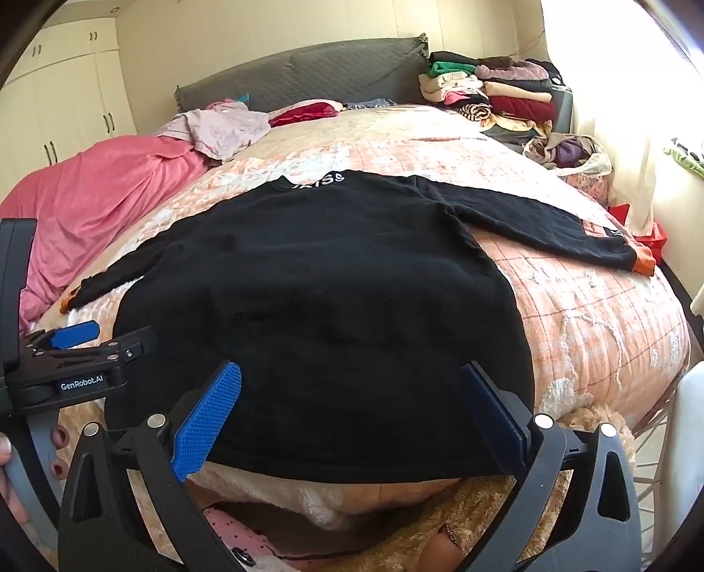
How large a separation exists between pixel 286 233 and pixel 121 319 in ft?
0.788

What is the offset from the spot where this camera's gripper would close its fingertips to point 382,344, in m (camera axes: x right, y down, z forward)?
(0.023, 0.005, 0.072)

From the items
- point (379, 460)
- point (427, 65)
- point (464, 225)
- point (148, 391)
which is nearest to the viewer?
point (379, 460)

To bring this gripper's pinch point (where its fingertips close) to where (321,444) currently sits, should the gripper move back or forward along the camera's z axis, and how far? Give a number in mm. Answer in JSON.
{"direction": "forward", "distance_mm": 40}

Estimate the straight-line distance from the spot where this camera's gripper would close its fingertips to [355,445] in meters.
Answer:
0.082

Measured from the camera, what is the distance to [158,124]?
5.964ft

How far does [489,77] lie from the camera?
3.891ft

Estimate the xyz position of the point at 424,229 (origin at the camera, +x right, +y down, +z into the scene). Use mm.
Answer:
(84, -68, 293)

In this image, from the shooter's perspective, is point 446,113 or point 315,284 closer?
point 315,284

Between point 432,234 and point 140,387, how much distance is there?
0.351 meters

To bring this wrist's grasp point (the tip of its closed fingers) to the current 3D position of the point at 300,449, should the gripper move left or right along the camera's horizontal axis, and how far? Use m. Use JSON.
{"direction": "left", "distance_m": 0.037}

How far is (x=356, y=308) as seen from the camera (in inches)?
8.69

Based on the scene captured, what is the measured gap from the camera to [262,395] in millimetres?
189

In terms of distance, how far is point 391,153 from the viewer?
60.7 centimetres

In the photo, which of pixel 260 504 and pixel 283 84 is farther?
pixel 283 84

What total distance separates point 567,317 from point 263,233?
36.3cm

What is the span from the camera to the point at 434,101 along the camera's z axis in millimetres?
1483

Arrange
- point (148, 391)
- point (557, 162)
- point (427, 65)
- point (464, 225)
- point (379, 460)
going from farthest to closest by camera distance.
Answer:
point (427, 65), point (557, 162), point (464, 225), point (148, 391), point (379, 460)

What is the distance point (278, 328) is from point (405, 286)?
11.2 centimetres

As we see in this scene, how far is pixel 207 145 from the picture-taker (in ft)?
2.675

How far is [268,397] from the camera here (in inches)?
7.40

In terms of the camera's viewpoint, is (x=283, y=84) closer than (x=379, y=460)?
No

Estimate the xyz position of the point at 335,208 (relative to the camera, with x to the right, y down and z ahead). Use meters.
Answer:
(-0.020, -0.113, 0.372)

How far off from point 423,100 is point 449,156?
5.462 ft

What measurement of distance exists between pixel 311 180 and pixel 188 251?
285 millimetres

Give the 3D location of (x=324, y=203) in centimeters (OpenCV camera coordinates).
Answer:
(-3.9, -12.6, 38.5)

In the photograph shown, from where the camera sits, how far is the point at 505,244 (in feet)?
0.887
